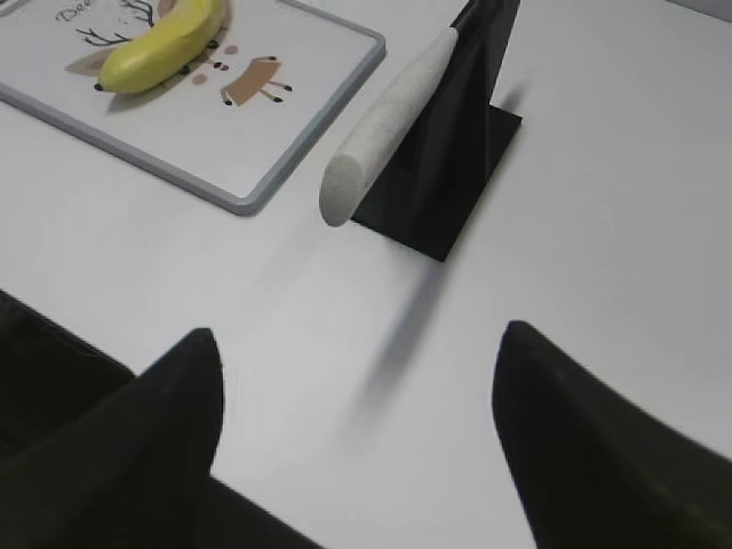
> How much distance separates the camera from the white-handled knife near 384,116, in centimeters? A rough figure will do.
About 25 centimeters from the camera.
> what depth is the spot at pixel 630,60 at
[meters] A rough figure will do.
0.51 meters, roughly.
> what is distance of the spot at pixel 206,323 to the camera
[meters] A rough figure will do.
Somewhere near 0.35 meters.
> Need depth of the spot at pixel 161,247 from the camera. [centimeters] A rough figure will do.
About 38 centimeters from the camera.
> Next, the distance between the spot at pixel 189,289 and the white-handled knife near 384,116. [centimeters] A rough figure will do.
Approximately 19 centimeters.
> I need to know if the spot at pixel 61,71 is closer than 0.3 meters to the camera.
nope
